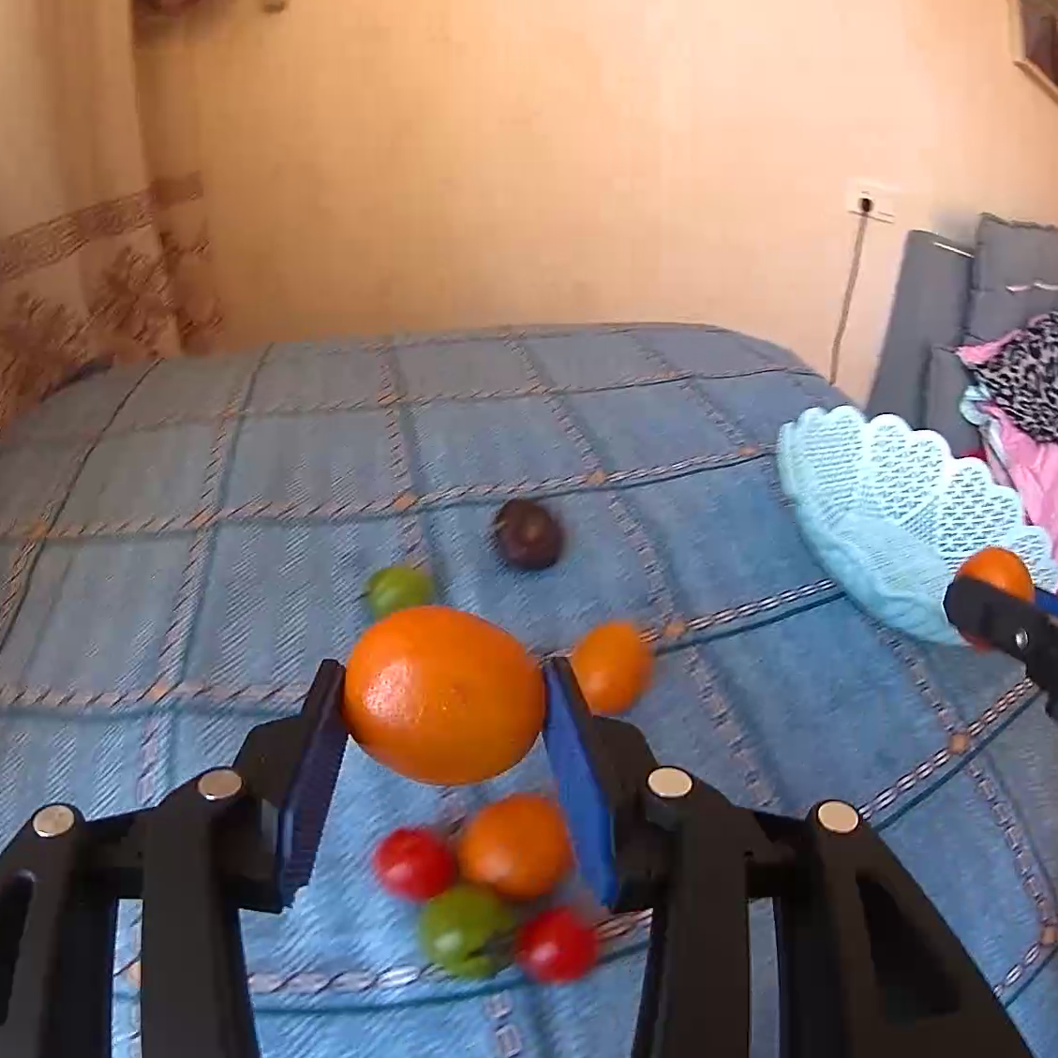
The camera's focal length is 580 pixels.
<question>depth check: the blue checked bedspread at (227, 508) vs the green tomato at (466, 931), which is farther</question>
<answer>the blue checked bedspread</answer>
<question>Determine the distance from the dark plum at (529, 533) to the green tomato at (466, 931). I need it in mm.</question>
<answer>approximately 202 mm</answer>
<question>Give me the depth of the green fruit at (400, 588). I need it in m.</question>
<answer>approximately 0.274 m</answer>
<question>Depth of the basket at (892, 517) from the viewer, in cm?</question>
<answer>approximately 32.1 cm</answer>
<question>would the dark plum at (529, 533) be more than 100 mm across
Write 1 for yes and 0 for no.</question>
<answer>0</answer>
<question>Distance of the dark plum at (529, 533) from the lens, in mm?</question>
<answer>approximately 303 mm</answer>
